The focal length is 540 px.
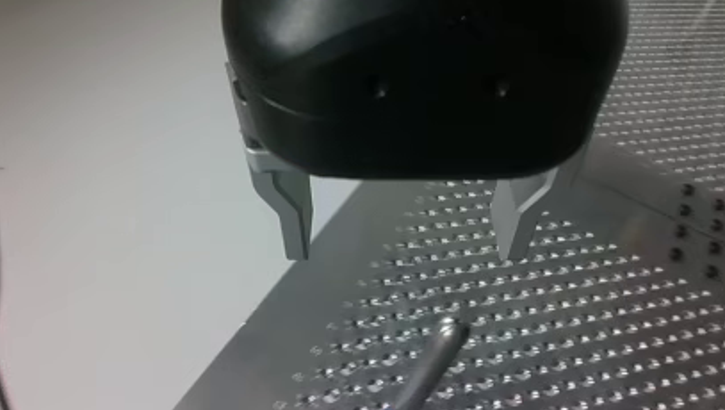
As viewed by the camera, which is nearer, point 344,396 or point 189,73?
point 344,396

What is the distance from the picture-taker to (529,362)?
36.2 cm

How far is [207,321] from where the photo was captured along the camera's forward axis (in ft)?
1.136

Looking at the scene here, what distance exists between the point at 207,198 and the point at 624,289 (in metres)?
0.328

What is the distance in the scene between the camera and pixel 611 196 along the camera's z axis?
19.06 inches

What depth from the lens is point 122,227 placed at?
0.383 meters

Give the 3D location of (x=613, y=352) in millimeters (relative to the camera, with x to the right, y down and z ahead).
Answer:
(177, 104, 380)

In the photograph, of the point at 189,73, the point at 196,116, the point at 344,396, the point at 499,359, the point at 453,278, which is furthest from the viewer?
the point at 189,73

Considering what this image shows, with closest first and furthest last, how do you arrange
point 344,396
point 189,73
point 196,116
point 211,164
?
point 344,396, point 211,164, point 196,116, point 189,73

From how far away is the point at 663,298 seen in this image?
41.8cm

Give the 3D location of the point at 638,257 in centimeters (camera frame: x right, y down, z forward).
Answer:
(22.6, 4.3, 44.2)

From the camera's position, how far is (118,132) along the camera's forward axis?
450mm

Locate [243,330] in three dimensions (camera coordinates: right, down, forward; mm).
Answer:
(-76, 80, 343)

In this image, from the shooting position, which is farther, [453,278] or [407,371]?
[453,278]

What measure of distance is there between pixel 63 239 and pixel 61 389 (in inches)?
4.25

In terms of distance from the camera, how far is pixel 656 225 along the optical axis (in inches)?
18.48

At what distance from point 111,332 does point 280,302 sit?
0.104m

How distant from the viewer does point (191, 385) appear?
317mm

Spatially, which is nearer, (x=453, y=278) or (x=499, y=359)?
(x=499, y=359)

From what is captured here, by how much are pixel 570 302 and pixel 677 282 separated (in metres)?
0.103

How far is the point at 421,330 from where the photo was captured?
14.44 inches

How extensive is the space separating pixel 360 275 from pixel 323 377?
0.081 m

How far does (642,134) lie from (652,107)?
0.057 meters
